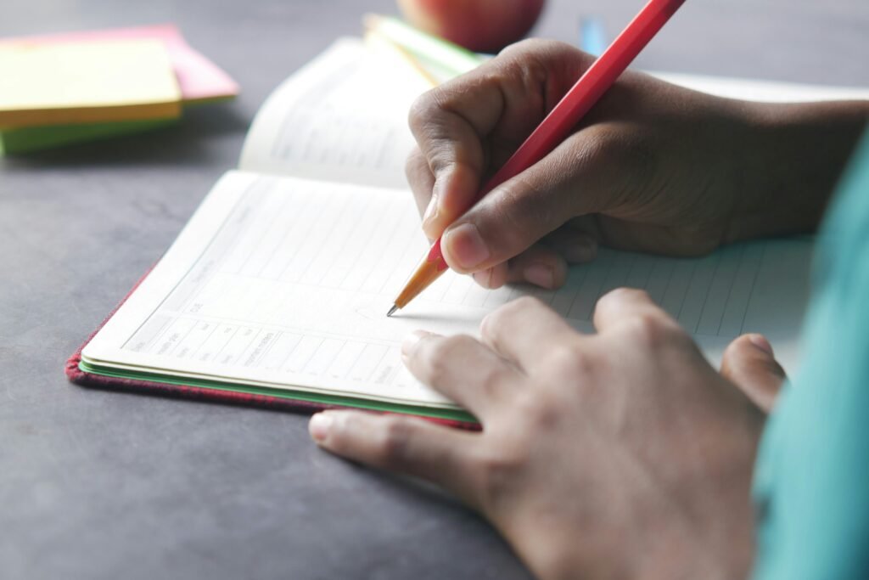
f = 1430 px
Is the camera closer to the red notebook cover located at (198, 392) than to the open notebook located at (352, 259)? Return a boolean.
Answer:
true
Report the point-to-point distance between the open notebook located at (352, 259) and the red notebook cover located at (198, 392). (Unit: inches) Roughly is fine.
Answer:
3 in
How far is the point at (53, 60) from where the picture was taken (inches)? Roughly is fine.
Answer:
23 in
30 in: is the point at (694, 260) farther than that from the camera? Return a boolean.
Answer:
false
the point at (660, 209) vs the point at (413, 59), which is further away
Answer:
the point at (413, 59)
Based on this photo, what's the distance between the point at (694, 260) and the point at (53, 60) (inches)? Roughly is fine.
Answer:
11 in
